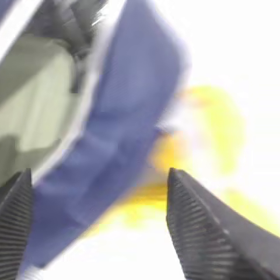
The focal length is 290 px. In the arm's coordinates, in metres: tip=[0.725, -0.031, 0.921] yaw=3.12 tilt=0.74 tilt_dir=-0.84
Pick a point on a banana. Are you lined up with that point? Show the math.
Banana: pixel (216, 134)
Going straight down, the gripper lands at: (174, 174)
Offset right in the picture: about 0.031 m
Offset up in the picture: about 0.029 m
Picture right, in the arm's axes = (cos(yaw), sin(yaw)) = (cos(3.12), sin(3.12)) = (-1.000, 0.022)
Picture up, in the arm's axes = (-sin(yaw), cos(yaw)) = (-0.022, -1.000)
Move = offset right * picture right + offset up * picture up = 0.031 * (-1.000, 0.022) + 0.029 * (-0.022, -1.000) = (-0.032, -0.028) m
Goal = tip + move = (0.725, -0.031) + (-0.032, -0.028) = (0.693, -0.059) m
Distance to move = sqrt((-0.032)^2 + (-0.028)^2) = 0.043 m
Lined up (within 0.02 m)? 0.043 >= 0.02, so no
